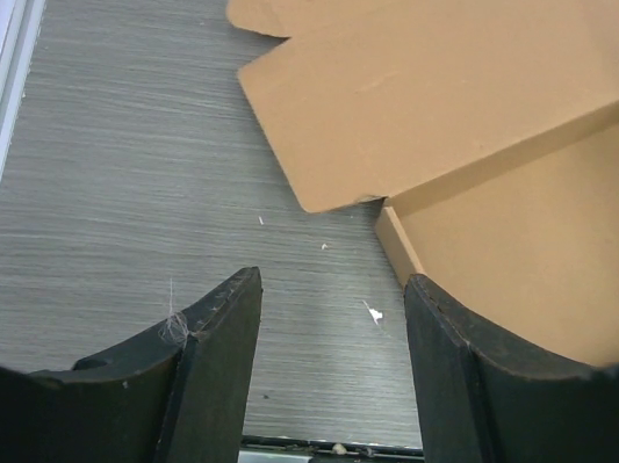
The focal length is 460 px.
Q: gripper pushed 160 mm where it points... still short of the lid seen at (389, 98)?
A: yes
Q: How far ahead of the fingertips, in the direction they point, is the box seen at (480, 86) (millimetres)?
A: about 229 mm
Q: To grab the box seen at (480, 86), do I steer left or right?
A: right
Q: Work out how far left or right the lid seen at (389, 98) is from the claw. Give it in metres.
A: right: 0.043 m
